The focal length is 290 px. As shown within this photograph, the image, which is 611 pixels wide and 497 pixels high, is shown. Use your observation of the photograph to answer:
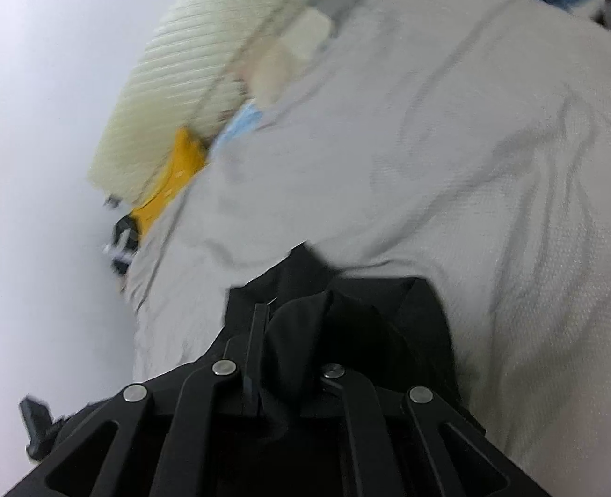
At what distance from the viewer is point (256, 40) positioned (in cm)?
91.3

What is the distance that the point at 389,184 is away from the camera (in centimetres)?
40.4

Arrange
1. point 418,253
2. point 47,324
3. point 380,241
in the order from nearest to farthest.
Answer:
point 418,253 < point 380,241 < point 47,324

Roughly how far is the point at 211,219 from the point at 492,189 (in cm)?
73.3

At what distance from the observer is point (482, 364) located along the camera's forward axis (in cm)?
23.4

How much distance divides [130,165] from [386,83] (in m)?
1.327

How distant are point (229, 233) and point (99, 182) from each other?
46.39 inches

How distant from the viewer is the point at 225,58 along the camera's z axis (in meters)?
0.956

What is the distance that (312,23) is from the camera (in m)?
0.705

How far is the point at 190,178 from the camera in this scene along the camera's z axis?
1087mm

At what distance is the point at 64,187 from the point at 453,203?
6.639 feet

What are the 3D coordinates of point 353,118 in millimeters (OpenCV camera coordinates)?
(99, -251, 515)

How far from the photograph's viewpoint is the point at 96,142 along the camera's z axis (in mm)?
1178

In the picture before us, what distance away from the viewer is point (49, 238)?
1.333 m

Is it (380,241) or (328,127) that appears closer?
(380,241)

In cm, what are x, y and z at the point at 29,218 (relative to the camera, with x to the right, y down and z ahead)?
(-181.9, -18.1, 124.6)

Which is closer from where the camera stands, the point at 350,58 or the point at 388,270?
the point at 388,270

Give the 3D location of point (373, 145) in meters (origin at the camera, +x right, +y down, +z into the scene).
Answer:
(0.117, -0.172, 0.457)

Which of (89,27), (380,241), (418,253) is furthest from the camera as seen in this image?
(89,27)

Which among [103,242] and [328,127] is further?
[103,242]

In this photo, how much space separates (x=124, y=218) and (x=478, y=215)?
191.1cm

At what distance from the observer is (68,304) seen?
1.270 m

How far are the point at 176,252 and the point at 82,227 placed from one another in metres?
1.229
